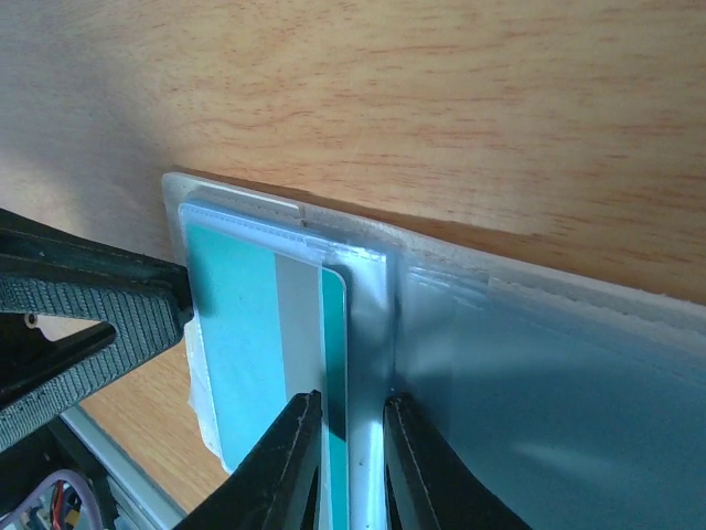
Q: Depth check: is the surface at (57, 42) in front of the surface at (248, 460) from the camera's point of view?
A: no
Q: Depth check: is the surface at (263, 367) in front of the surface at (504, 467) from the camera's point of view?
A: no
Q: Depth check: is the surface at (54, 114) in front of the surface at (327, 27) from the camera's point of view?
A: no
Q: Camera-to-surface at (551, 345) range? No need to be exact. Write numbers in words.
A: sixty-five millimetres
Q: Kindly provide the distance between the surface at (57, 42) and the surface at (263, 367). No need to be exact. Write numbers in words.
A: one hundred thirty-four millimetres
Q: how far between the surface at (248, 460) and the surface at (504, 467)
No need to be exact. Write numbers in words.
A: forty-five millimetres
